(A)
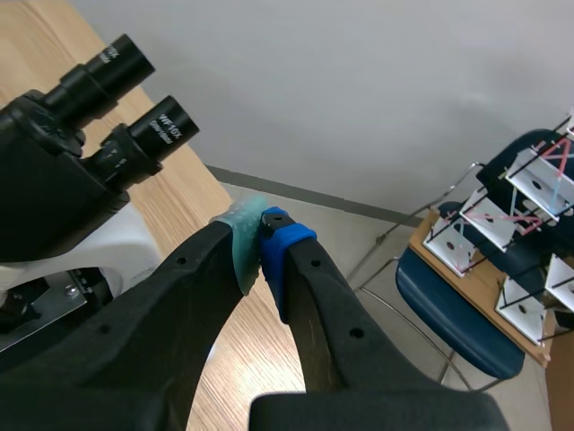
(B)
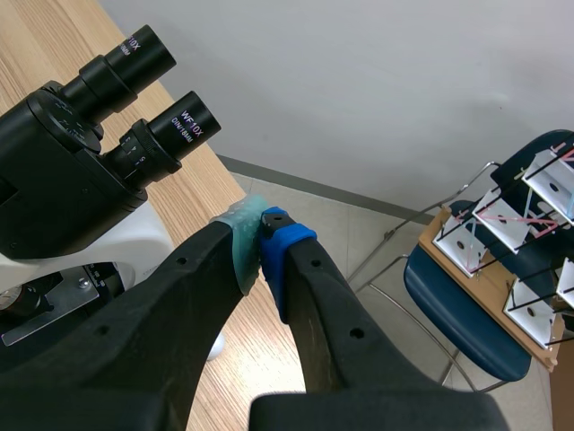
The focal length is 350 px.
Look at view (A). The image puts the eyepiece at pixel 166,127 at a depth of 211 millimetres.
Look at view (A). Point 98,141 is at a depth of 601 millimetres.
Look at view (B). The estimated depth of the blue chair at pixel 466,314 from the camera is 1006 millimetres.
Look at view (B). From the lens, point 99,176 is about 191 millimetres away.
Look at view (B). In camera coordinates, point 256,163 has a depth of 1408 millimetres.
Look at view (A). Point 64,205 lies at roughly 200 millimetres from the camera.
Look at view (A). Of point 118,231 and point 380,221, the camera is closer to point 118,231.
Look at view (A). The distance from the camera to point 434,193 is 1444 millimetres.
